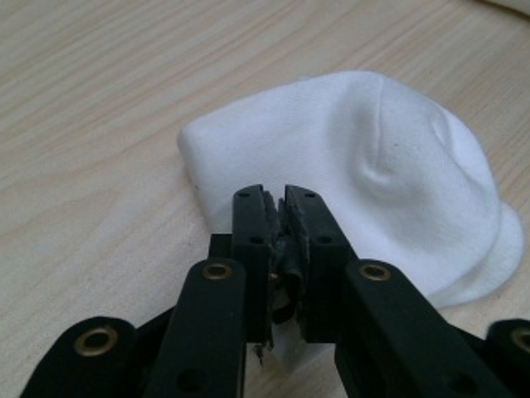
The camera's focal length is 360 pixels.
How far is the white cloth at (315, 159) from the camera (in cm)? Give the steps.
Actual size ≈ 10.6 cm
Opposite edges: (196, 120), (519, 226)
Size in the image = √((519 - 196)² + (226 - 120)²) = 340 px
Distance from the camera = focal length × actual size / size in the image = 360 × 10.6 / 340 = 11.2 cm
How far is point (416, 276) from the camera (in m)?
0.096
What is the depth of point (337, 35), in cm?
16.5
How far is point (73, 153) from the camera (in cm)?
13.3
